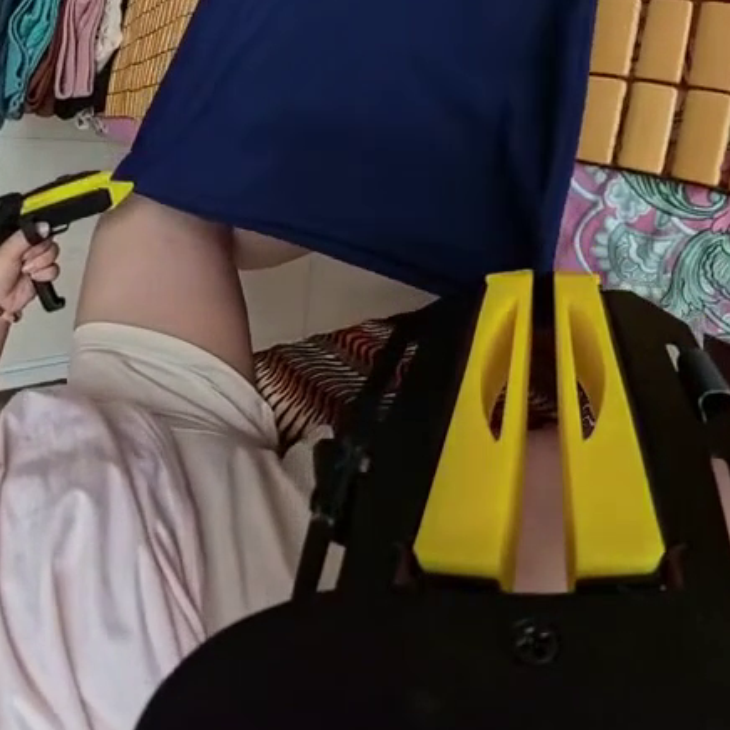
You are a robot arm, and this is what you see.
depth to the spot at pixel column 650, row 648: 4 centimetres.
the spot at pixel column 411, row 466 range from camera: 8 centimetres.
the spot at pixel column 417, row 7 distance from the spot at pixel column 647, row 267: 16 centimetres.
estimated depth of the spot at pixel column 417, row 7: 18 centimetres.
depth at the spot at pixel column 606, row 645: 4 centimetres.
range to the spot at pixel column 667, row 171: 12 centimetres.
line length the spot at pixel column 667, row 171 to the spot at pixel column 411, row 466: 12 centimetres.
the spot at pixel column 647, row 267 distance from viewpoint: 14 centimetres.
